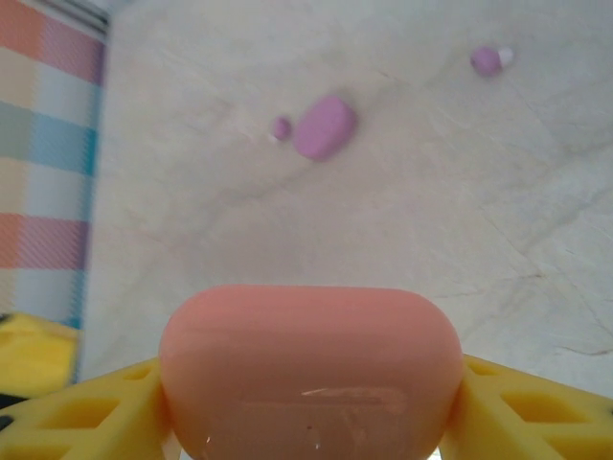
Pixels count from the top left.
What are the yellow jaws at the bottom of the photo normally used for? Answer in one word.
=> Gripping
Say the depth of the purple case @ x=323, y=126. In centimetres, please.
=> approx. 32.8 centimetres
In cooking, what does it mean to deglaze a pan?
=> It means adding liquid to a hot pan to loosen and dissolve the browned bits stuck to the bottom.
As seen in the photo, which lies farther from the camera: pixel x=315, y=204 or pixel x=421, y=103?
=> pixel x=315, y=204
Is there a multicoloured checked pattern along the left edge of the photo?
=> Yes, there is.
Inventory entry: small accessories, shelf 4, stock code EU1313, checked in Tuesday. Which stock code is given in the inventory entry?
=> The stock code is EU1313.
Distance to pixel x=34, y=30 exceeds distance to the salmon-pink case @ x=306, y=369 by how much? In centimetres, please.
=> approx. 56.5 centimetres
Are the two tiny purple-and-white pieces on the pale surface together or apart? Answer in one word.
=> Apart
